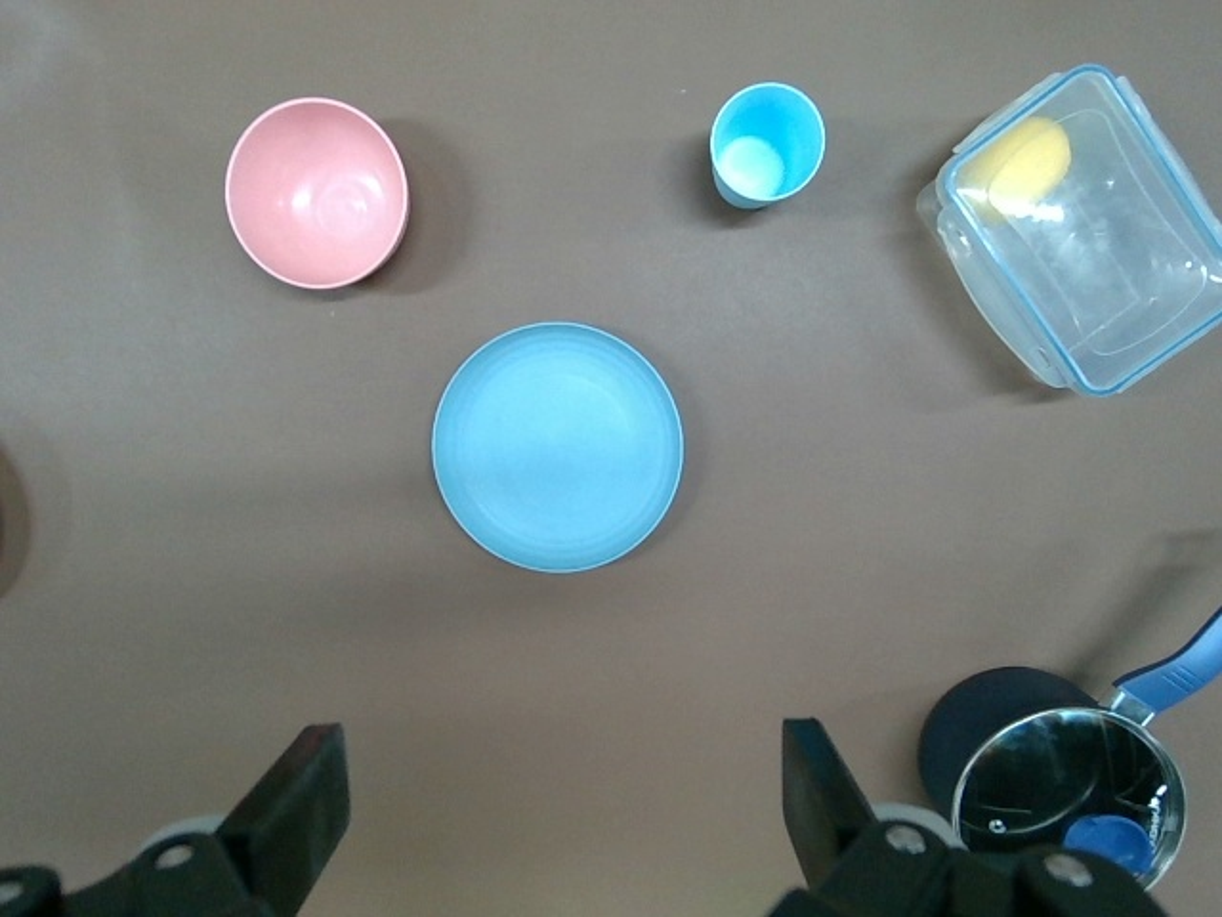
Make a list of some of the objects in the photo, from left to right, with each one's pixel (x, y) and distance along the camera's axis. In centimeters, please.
1. pink bowl: [317, 193], 57.8 cm
2. blue plate: [558, 447], 60.7 cm
3. blue cup: [768, 140], 55.3 cm
4. yellow object: [1026, 163], 52.0 cm
5. clear plastic food container: [1068, 218], 52.8 cm

